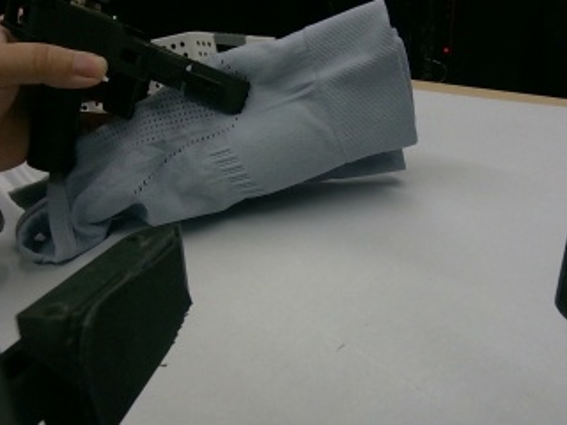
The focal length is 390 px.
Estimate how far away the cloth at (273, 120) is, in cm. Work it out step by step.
Physical size ≈ 26.8 cm
Endpoints: (43, 198), (408, 75)
Apparent size = √((408 - 43)² + (198 - 75)²) = 385 px
Depth = focal length · physical size / apparent size = 390 · 26.8 / 385 = 27.1 cm
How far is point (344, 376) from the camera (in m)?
0.180
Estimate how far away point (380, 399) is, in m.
0.169
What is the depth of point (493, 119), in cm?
40.7
